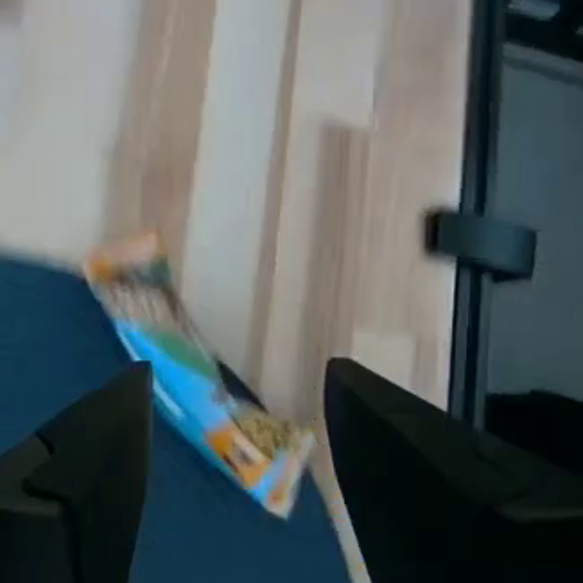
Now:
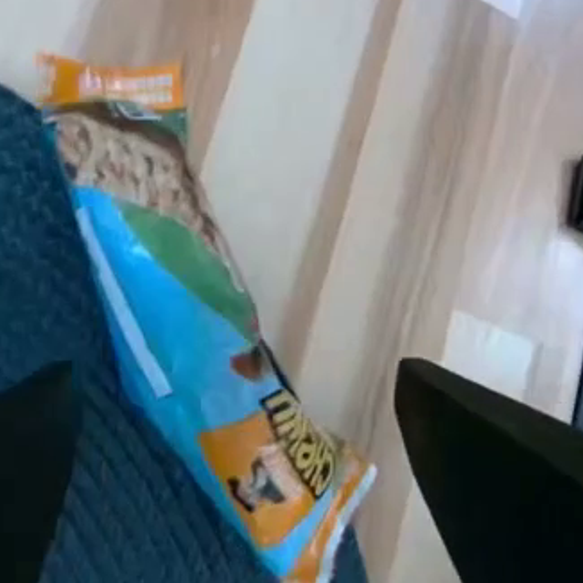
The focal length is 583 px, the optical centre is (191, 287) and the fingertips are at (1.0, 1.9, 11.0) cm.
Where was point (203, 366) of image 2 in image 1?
[197, 402]
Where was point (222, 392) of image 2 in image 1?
[209, 414]
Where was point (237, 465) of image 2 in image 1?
[226, 447]
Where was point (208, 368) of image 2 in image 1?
[200, 403]
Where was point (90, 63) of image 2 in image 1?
[110, 245]
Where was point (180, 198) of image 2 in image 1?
[169, 316]
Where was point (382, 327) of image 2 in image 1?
[309, 343]
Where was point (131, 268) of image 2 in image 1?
[152, 360]
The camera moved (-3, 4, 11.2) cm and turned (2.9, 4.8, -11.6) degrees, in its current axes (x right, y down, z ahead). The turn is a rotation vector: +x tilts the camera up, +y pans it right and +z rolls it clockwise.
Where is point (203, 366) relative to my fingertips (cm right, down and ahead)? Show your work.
Match in image 1: (197, 402)
Lens distortion: small
With the camera's turn undone = (197, 402) rotated by (-2.9, -4.8, 11.6) degrees = (122, 427)
Shift in x = 122 - 203 = -81 px
Pixels from centre = 122 - 191 = -69 px
Depth = (focal length × move right - pixels from centre × move ahead) / shift = (583 × (-3) - (-69) × 11.2) / (-81) = (-1749 - (-772.8)) / (-81) = -976.2 / (-81) = 12.1 cm
Right of the camera = (x - centre x) × depth / focal length = (203 - 191) × 12.1 / 583 = 0.2 cm
Down from the camera = (y - centre y) × depth / focal length = (366 - 287) × 12.1 / 583 = 1.6 cm
From the fingertips = (right, down, depth) - fingertips = (0.2, 1.6, 12.1) - (1.0, 1.9, 11.0) = (-0.8, -0.3, 1.1) cm
Between the fingers? maybe
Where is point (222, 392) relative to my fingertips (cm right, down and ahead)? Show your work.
Match in image 1: (209, 414)
Lens distortion: small
With the camera's turn undone = (209, 414) rotated by (-2.9, -4.8, 11.6) degrees = (131, 442)
Shift in x = 131 - 222 = -91 px
Pixels from centre = 131 - 191 = -60 px
Depth = (focal length × move right - pixels from centre × move ahead) / shift = (583 × (-3) - (-60) × 11.2) / (-91) = (-1749 - (-672)) / (-91) = -1077 / (-91) = 11.8 cm
Right of the camera = (x - centre x) × depth / focal length = (222 - 191) × 11.8 / 583 = 0.6 cm
Down from the camera = (y - centre y) × depth / focal length = (392 - 287) × 11.8 / 583 = 2.1 cm
From the fingertips = (right, down, depth) - fingertips = (0.6, 2.1, 11.8) - (1.0, 1.9, 11.0) = (-0.4, 0.2, 0.8) cm
Between the fingers? maybe
